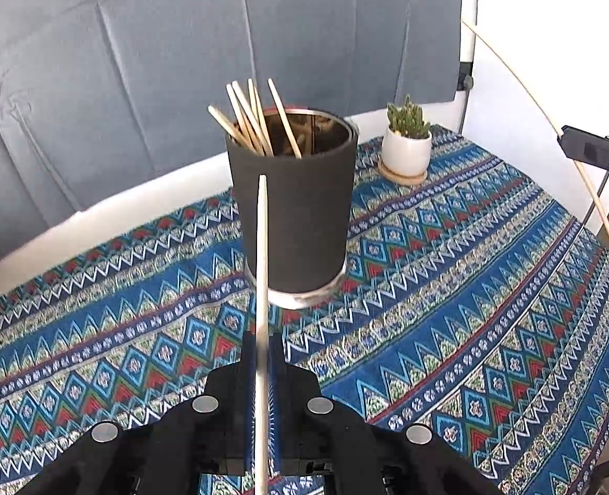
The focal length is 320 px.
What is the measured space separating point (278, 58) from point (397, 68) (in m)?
0.298

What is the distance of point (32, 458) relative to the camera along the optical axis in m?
0.175

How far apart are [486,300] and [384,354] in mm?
149

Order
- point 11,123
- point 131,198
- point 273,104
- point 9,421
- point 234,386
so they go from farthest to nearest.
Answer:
point 273,104 > point 131,198 > point 11,123 > point 9,421 > point 234,386

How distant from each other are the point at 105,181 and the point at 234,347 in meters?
0.353

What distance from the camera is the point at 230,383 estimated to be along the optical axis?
88 millimetres

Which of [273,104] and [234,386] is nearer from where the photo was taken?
[234,386]

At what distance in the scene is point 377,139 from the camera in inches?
23.08

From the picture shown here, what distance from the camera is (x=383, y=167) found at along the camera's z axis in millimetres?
496

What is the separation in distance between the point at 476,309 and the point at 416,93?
0.581m

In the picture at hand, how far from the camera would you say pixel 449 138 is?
610mm

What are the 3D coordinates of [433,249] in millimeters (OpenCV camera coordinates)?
(163, 1, 382)

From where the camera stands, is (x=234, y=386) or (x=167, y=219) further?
(x=167, y=219)

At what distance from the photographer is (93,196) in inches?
17.02

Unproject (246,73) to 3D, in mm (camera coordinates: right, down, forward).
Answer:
(-84, -280, 456)

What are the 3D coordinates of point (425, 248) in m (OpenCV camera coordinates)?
(0.152, 0.000, 0.384)

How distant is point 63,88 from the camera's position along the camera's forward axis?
305 millimetres

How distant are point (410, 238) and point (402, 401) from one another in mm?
207

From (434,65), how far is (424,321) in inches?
26.08

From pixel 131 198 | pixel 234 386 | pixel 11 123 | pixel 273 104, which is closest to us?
pixel 234 386

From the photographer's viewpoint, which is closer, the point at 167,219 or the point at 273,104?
the point at 167,219

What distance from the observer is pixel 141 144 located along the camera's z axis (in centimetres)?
43.4

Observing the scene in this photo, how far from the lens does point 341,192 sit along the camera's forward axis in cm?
25.5
